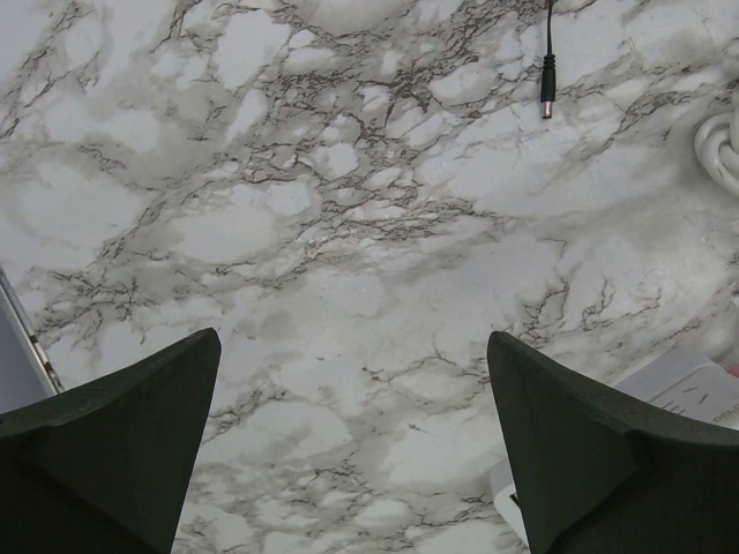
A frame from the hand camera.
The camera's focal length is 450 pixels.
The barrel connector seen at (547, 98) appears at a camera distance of 269 millimeters.
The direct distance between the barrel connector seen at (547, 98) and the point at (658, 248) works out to 115 millimeters.
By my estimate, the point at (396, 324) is 315 millimeters from the camera.
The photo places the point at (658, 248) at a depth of 277 millimeters.
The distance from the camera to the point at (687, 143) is 265 millimeters.
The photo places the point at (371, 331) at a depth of 319 millimeters.
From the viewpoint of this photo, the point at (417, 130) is 292 millimeters away.
